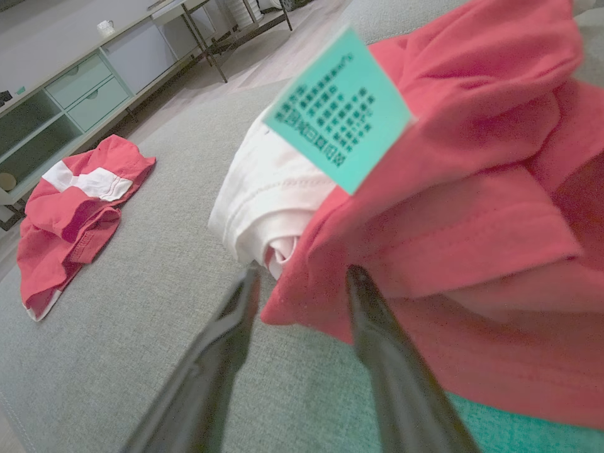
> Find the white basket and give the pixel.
No white basket in this image.
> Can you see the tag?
Yes.
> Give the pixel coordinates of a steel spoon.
Steel spoon not found.
